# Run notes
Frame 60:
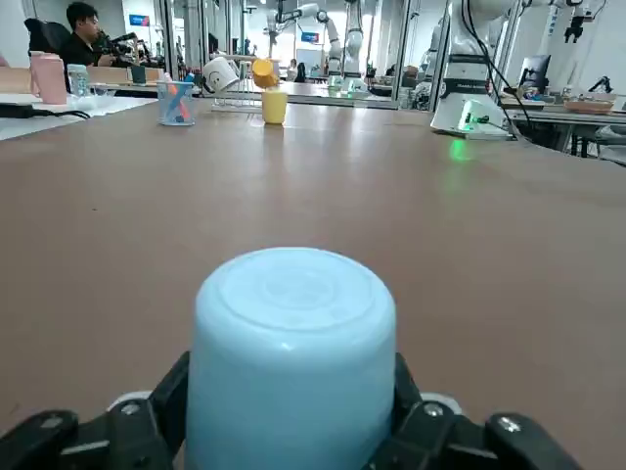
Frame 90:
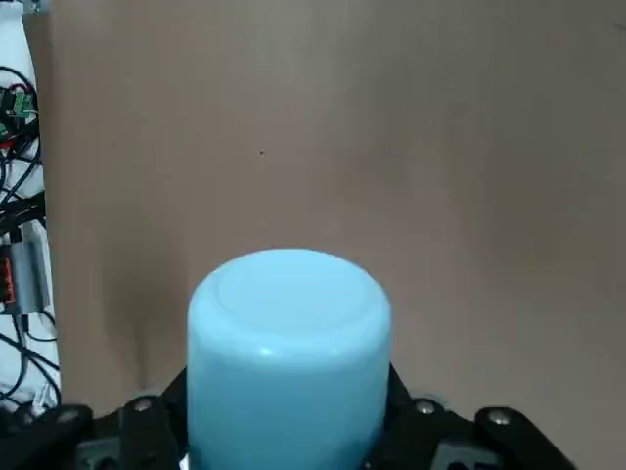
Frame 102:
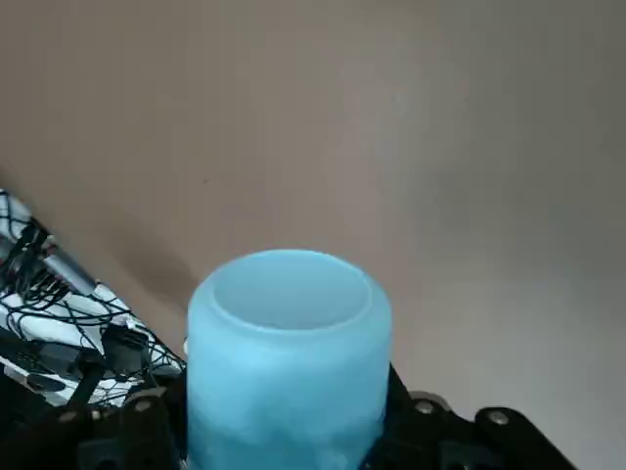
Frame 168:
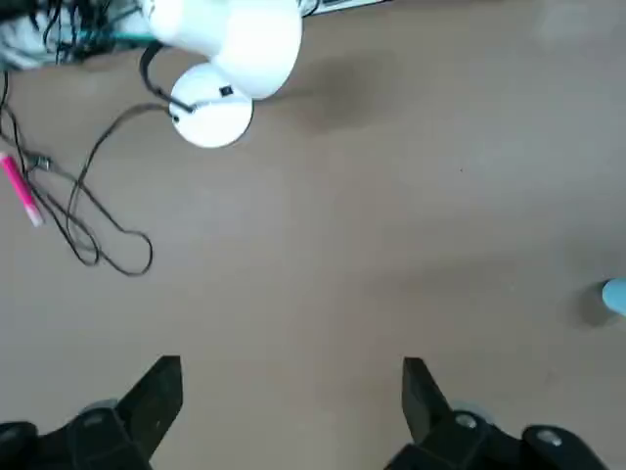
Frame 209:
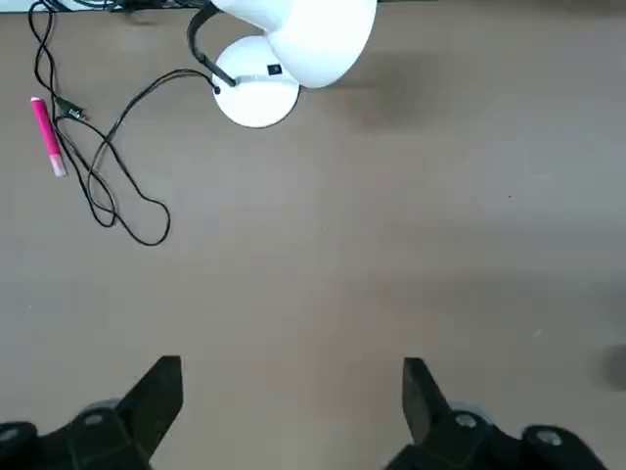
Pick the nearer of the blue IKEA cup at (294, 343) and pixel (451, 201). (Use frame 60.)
the blue IKEA cup at (294, 343)
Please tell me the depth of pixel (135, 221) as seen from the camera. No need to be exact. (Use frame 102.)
49 cm
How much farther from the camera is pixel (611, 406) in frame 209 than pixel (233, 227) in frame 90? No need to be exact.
16 cm
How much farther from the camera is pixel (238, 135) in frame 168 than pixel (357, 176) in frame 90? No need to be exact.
21 cm
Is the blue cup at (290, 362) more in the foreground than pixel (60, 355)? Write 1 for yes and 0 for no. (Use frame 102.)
1
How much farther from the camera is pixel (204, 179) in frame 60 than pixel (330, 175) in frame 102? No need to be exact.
11 cm
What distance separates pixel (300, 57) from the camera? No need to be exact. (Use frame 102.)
30 cm
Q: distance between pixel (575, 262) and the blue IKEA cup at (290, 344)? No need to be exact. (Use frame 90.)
43 cm
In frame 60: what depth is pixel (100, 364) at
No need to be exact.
19 cm
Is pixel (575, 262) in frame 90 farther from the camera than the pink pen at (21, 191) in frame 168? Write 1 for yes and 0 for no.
0
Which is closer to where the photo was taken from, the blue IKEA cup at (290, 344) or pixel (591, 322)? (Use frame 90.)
the blue IKEA cup at (290, 344)
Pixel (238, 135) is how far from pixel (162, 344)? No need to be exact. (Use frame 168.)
39 cm
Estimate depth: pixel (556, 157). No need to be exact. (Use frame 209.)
58 cm
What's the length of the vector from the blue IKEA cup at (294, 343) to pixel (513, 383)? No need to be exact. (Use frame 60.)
16 cm
